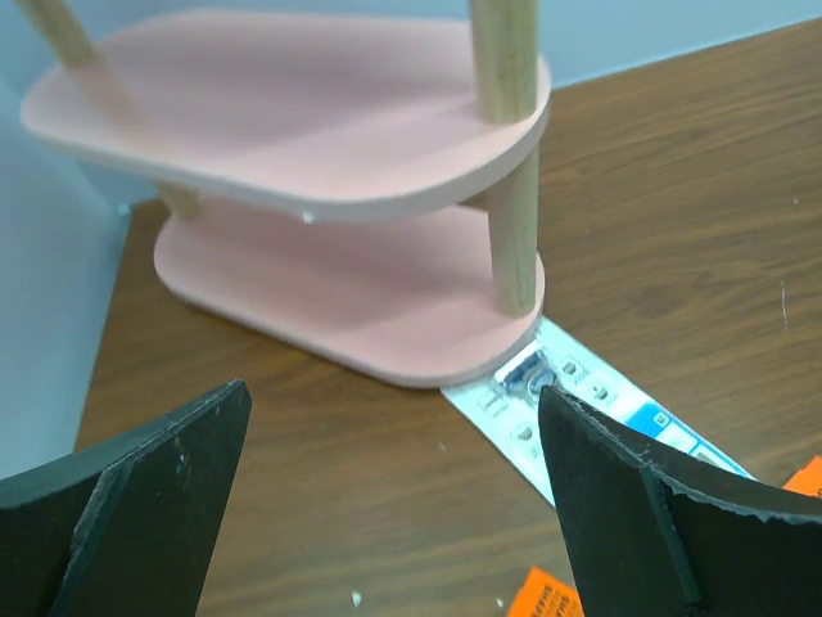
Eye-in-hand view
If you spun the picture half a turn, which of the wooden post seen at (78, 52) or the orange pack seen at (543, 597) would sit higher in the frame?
the orange pack

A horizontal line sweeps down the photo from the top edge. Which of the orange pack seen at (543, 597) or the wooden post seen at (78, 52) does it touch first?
the wooden post

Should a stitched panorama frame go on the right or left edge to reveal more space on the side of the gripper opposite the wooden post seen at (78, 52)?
right

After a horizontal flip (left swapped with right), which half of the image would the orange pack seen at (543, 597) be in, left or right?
left

